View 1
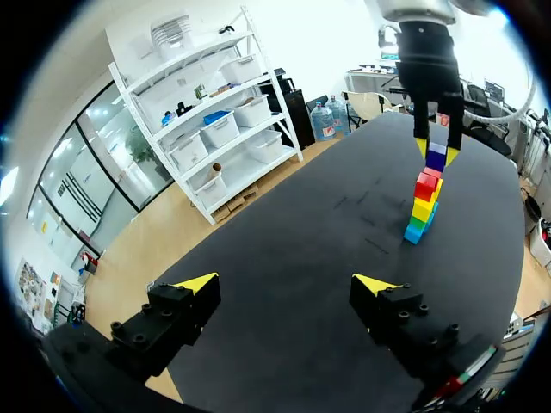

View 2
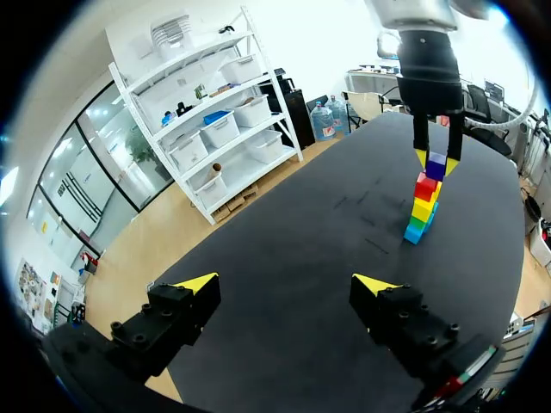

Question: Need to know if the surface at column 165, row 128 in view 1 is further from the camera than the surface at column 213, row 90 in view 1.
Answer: No.

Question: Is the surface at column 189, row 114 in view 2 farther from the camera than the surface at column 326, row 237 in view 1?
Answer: Yes.

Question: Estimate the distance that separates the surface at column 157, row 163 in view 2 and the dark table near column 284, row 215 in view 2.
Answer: 2.925 meters.

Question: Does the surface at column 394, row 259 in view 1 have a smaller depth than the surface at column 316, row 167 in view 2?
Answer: Yes.

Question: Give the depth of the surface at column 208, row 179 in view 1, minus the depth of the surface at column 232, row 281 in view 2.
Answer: 1.140 meters.

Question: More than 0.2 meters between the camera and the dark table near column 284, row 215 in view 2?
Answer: Yes.

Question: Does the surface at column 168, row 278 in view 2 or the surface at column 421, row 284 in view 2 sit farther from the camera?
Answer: The surface at column 168, row 278 in view 2.

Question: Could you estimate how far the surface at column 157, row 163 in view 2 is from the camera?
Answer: 2.360 meters.

